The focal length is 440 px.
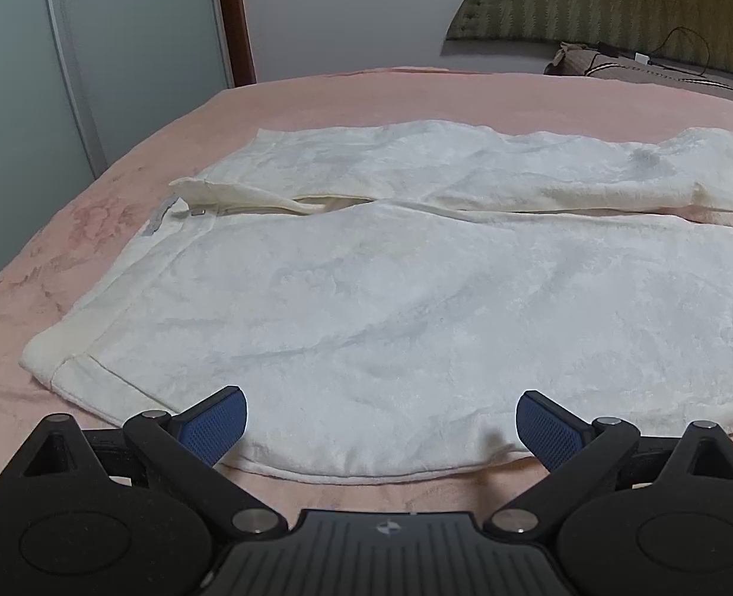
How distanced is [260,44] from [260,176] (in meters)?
1.389

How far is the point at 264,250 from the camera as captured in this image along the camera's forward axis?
0.295 meters

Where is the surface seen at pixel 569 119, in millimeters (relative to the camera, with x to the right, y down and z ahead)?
(259, -230, 500)

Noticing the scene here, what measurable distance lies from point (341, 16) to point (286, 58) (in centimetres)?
26.1

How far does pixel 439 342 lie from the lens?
0.731 ft

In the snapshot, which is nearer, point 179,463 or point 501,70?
point 179,463

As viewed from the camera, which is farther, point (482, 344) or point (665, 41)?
point (665, 41)

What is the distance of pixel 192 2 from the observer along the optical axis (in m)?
1.120

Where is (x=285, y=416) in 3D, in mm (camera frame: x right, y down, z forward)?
(-36, 53, 193)

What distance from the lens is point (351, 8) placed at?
1321 millimetres

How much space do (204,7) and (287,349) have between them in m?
1.474

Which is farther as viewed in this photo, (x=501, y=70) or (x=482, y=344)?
(x=501, y=70)

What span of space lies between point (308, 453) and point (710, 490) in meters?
0.152

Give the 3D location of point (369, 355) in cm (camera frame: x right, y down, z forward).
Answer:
(0.2, 2.8, 21.8)

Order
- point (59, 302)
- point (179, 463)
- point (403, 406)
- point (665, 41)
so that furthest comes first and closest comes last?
1. point (665, 41)
2. point (59, 302)
3. point (403, 406)
4. point (179, 463)

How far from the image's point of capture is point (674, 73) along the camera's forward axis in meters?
1.039

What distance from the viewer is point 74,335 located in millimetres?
227

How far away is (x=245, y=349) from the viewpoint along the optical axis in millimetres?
230

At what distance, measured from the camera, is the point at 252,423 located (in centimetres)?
19.1

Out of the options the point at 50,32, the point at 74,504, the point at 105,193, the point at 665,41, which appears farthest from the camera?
the point at 665,41

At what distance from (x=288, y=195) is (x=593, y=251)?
23.0cm

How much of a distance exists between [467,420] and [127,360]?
180mm

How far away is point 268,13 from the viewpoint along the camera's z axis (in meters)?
1.357
